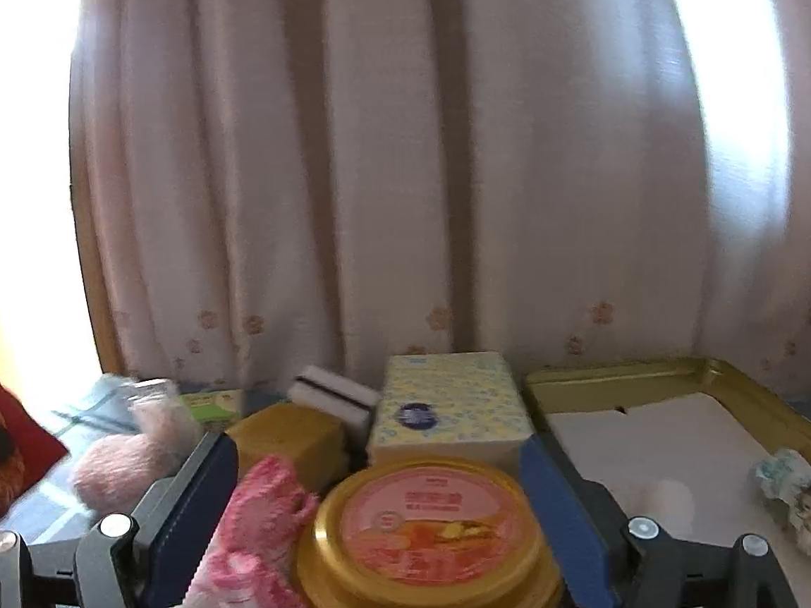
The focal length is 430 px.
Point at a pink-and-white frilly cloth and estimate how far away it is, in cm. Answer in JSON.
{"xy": [251, 569], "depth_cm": 14.0}
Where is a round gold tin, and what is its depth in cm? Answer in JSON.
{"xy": [432, 561], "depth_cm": 14.4}
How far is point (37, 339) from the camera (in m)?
0.969
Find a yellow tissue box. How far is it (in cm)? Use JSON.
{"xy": [449, 410], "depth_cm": 24.9}
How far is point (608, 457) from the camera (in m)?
0.254
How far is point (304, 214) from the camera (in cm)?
32.9
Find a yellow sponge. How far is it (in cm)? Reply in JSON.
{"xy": [295, 441], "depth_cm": 24.7}
